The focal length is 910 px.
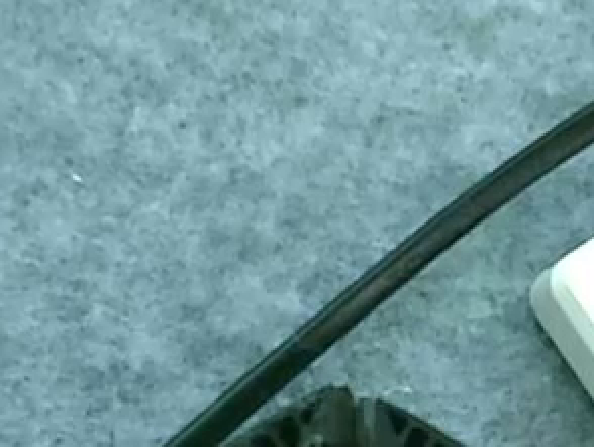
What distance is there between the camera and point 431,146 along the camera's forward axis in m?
0.140

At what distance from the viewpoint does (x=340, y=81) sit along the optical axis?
0.467 feet

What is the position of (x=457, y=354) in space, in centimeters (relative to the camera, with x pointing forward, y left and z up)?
(13.4, -2.4, -2.0)

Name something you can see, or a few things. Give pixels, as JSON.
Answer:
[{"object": "black cord", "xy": [516, 181]}]

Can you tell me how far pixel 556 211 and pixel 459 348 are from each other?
1.03 inches

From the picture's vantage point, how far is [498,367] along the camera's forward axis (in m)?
0.133

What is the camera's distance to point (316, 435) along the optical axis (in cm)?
11.2

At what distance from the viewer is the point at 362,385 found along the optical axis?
0.438ft

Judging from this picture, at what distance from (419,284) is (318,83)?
1.37 inches

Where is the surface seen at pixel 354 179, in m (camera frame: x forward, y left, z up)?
(0.139, -0.009, 0.007)

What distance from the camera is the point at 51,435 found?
135 mm

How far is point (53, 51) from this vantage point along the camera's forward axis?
0.146 meters

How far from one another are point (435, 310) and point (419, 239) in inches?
0.50

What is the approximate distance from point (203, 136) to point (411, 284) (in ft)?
0.127

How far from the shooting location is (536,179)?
0.125m
